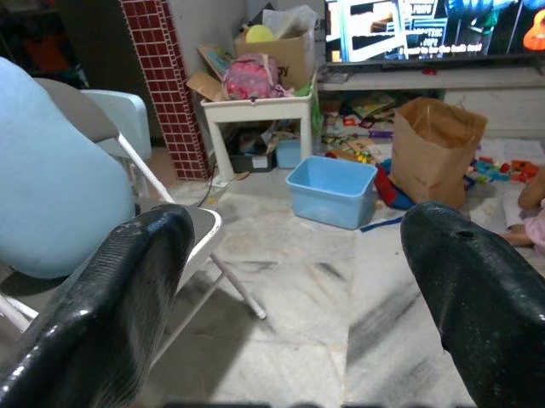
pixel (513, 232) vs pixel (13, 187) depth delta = 517 millimeters
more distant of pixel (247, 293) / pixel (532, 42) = Pixel (532, 42)
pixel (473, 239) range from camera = 74 millimeters
